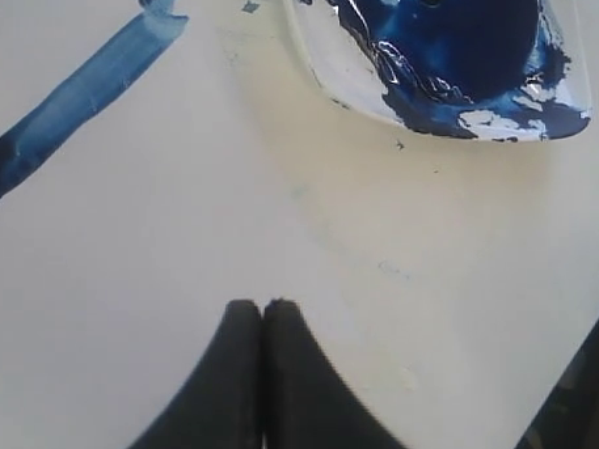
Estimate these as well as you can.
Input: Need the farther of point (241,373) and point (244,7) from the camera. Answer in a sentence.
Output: Between point (241,373) and point (244,7), the one lying at greater depth is point (244,7).
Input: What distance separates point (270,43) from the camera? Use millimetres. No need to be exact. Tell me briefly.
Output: The range from the camera to point (270,43) is 299 millimetres.
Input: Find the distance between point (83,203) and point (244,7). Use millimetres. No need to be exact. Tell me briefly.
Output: The estimated distance from point (244,7) to point (83,203) is 120 millimetres.
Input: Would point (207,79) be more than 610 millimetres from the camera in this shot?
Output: No
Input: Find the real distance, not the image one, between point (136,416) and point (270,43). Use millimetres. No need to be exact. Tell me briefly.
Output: The straight-line distance between point (136,416) and point (270,43) is 174 millimetres.
